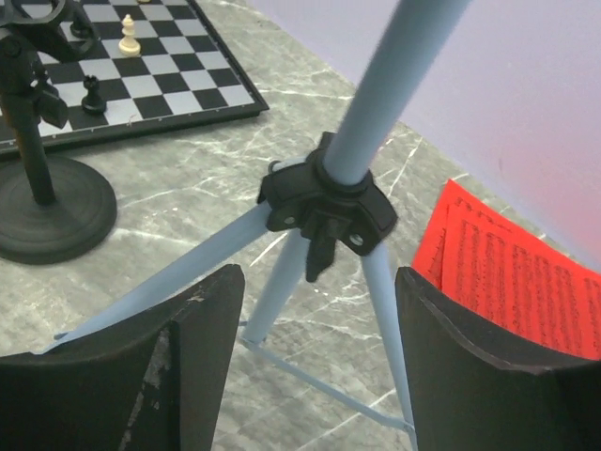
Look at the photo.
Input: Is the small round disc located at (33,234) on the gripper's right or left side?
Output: left
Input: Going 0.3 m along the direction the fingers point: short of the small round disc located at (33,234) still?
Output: no
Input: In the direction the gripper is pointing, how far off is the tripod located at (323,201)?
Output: roughly 1.4 in
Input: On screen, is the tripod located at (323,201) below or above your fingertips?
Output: above
